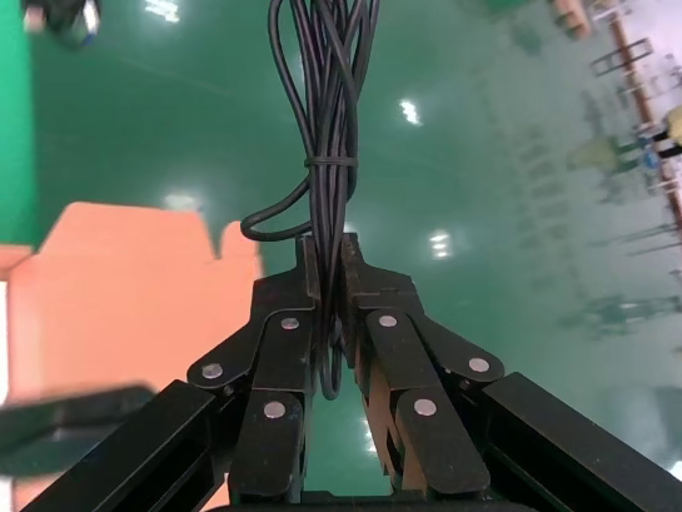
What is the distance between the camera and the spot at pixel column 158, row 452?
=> That's 8.0 centimetres.
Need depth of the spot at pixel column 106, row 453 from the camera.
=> 7.9 centimetres, roughly.
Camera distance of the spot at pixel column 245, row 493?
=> Somewhere near 7.3 centimetres.
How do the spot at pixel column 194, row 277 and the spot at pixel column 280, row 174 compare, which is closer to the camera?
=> It's the spot at pixel column 194, row 277.
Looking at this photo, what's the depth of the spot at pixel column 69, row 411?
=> 40.0 centimetres, roughly.
